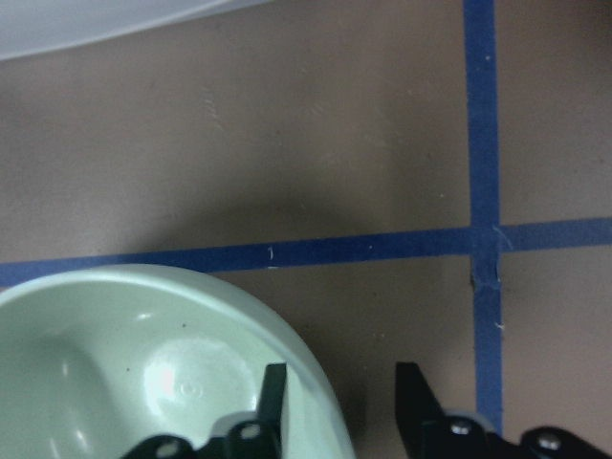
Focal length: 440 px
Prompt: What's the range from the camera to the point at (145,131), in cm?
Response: 16.4

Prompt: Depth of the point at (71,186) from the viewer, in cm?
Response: 17.2

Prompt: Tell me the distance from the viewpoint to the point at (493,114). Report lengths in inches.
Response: 6.0

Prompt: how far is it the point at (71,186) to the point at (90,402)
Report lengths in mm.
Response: 87

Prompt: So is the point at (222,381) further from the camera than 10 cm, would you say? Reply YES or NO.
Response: YES

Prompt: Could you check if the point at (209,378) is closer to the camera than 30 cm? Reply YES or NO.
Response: YES

